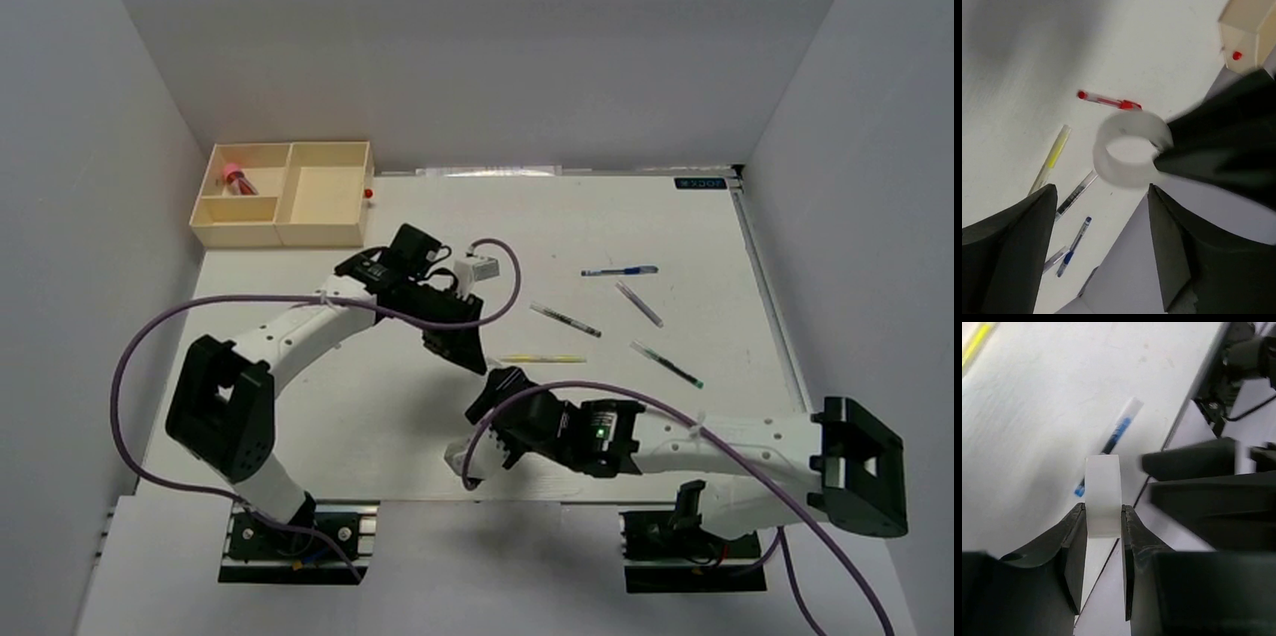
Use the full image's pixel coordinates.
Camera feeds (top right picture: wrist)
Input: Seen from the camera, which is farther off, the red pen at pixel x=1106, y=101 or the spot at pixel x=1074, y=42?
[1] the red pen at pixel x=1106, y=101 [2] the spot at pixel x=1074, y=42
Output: [1]
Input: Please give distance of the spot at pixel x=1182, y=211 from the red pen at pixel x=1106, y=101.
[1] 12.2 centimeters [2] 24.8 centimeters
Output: [2]
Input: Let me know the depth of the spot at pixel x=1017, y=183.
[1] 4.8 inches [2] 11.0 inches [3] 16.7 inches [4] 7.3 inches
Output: [2]
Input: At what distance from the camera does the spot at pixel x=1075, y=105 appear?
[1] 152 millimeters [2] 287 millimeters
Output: [2]
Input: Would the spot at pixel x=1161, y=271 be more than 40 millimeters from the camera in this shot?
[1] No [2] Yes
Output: [2]
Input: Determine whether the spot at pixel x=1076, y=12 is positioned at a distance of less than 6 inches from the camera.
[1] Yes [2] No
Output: [2]
